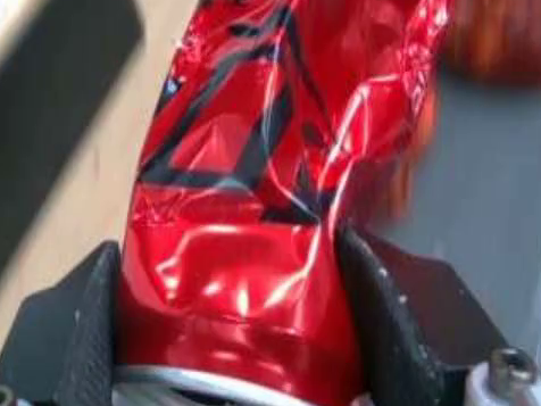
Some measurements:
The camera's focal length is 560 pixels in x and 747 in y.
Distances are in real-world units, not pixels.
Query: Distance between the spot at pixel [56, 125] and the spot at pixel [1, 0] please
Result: 7.1 cm
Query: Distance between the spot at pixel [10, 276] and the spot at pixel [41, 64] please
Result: 10.9 cm
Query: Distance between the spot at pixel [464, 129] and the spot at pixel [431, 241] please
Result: 5.2 cm
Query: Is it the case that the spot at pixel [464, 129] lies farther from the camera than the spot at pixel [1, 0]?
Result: no
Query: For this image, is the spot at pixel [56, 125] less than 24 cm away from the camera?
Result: no
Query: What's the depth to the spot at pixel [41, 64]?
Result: 35.4 cm
